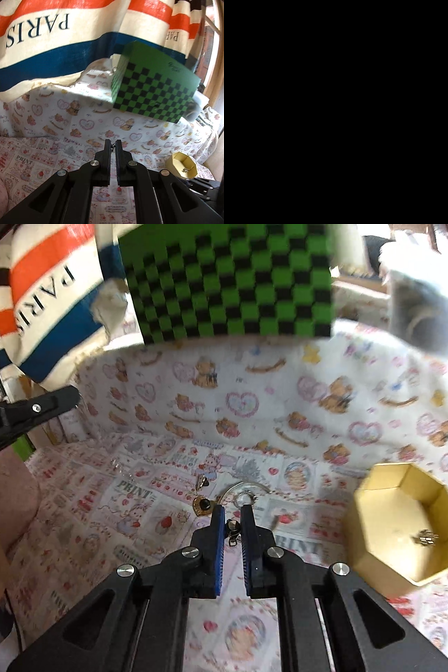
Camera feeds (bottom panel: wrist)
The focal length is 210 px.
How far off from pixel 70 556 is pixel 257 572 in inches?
8.61

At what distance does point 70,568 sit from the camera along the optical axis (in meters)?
0.153

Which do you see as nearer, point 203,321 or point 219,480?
point 203,321

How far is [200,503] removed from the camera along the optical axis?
0.664 ft

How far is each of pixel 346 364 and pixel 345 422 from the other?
60mm

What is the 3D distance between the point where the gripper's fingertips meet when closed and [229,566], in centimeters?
6.1

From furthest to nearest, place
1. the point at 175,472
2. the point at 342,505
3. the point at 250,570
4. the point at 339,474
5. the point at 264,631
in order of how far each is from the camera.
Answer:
the point at 175,472 → the point at 339,474 → the point at 342,505 → the point at 264,631 → the point at 250,570

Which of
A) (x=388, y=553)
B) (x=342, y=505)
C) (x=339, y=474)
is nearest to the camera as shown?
(x=388, y=553)

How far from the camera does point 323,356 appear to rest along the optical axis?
15.1cm

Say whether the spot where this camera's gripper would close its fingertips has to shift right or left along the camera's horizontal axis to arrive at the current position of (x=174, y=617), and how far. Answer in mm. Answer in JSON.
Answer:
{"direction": "left", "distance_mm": 21}

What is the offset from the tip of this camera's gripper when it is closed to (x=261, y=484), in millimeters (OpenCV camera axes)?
(32, -4, 86)

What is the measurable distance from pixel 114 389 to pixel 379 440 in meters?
0.351

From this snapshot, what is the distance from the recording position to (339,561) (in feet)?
0.448

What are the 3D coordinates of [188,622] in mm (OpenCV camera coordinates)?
(-28, 130, 118)

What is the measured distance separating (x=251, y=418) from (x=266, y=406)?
0.94 inches

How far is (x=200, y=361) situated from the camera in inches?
7.98

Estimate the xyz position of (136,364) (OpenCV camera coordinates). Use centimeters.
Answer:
(-11.1, -10.5, 23.6)

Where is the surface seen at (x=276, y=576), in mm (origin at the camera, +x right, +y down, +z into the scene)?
(20, 49, 68)

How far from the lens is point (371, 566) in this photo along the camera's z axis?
0.104 meters

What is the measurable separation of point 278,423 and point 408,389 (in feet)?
0.464

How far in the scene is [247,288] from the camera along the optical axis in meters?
0.119

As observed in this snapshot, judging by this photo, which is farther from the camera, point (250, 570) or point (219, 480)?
point (219, 480)

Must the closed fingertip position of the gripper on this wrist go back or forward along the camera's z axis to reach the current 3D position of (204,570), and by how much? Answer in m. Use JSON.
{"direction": "back", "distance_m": 0.057}

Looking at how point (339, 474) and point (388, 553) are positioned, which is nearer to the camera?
point (388, 553)

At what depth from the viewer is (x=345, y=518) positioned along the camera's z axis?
156 mm

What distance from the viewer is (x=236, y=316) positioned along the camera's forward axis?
0.139m

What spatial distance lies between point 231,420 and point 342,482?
0.142 m
